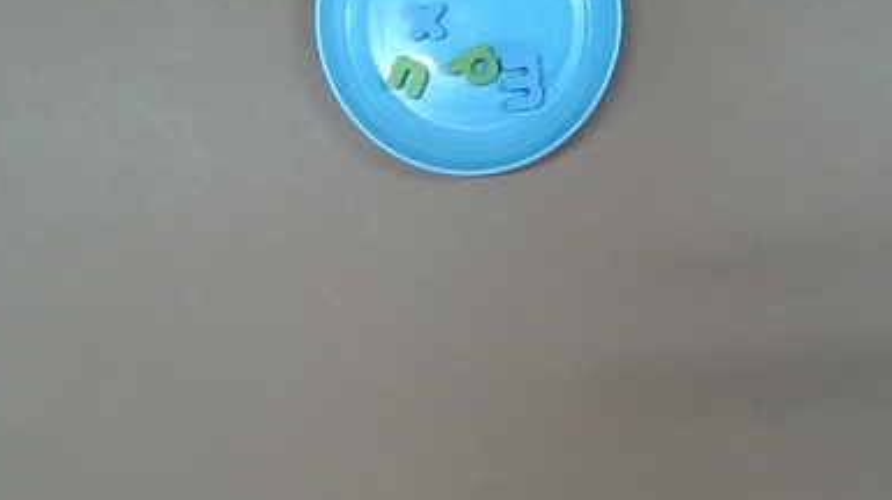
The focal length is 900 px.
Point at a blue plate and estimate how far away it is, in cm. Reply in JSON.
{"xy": [355, 79], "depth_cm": 59.8}
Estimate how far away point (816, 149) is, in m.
0.61
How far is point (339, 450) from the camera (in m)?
0.65
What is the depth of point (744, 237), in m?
0.62
